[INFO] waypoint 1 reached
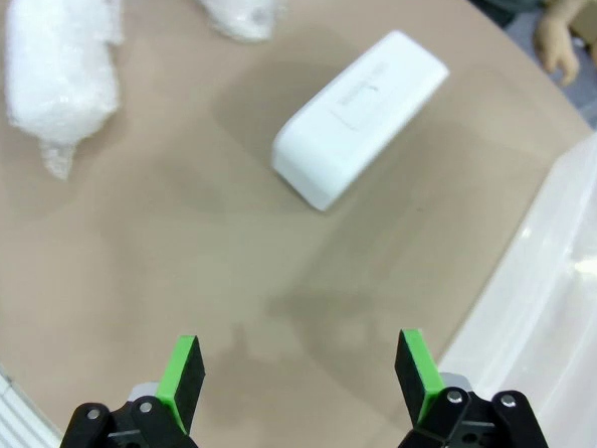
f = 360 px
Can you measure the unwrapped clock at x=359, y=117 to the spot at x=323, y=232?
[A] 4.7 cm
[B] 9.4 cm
B
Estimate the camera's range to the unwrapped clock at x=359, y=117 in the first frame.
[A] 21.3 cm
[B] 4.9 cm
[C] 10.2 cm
A
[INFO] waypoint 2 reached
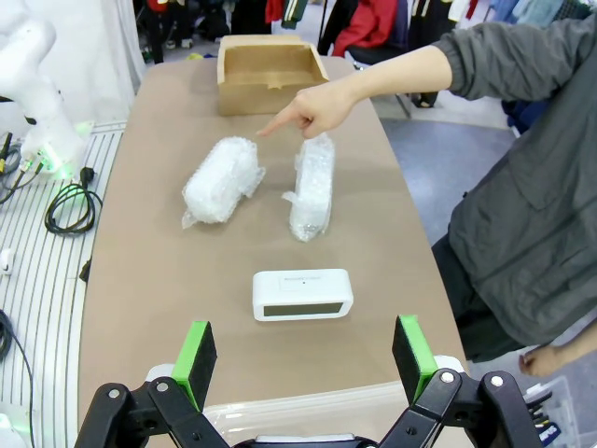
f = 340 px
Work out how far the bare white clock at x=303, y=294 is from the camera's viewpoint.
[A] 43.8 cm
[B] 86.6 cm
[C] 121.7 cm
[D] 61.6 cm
A
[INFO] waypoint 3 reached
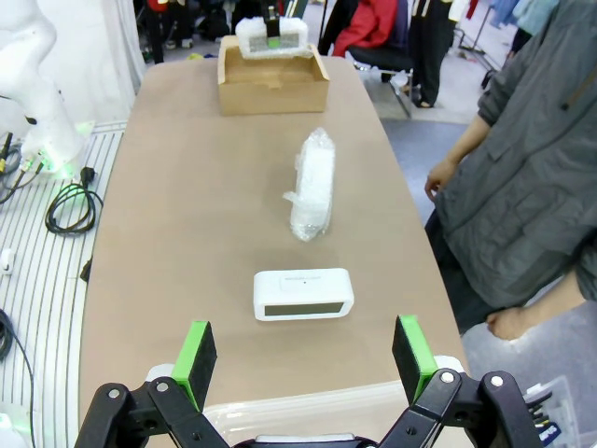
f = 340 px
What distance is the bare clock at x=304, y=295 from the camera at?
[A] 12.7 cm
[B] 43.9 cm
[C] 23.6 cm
B
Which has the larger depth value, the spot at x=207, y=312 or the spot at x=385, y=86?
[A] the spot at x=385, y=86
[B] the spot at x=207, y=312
A
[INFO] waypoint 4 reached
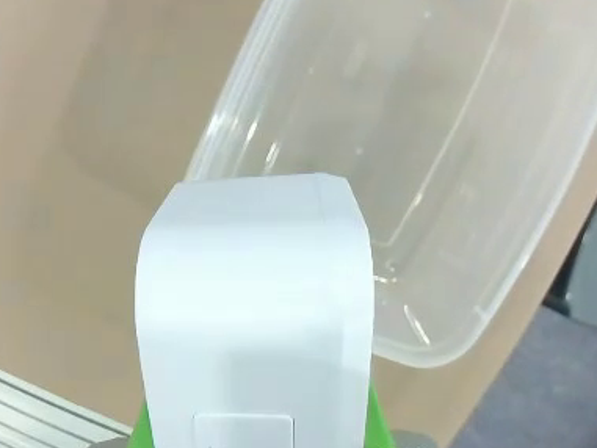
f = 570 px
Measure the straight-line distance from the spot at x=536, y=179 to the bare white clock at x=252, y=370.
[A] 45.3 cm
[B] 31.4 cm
B
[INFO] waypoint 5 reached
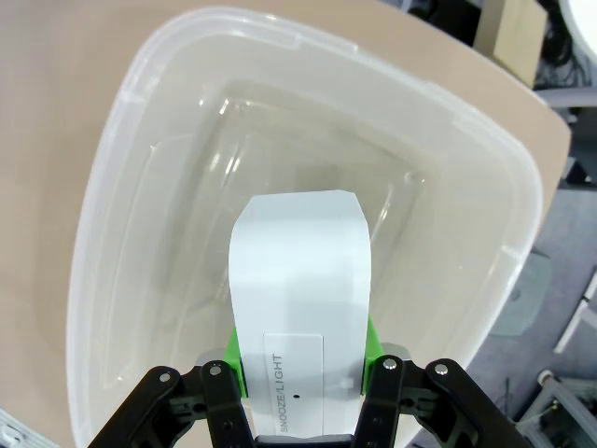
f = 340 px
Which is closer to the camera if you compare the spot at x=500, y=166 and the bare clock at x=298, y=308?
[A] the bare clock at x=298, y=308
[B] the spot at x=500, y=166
A
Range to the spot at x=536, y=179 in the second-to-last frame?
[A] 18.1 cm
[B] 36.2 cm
B
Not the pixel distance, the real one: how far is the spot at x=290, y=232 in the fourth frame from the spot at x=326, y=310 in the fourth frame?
1.6 cm
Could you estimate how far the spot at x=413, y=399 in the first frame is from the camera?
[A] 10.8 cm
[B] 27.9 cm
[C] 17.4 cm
A
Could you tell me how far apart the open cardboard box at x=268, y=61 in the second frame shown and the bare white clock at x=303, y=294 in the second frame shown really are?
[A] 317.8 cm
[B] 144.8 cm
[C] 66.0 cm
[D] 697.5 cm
C
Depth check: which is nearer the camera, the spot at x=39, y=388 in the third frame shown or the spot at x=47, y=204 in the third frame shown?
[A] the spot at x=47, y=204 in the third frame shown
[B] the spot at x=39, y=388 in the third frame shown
B
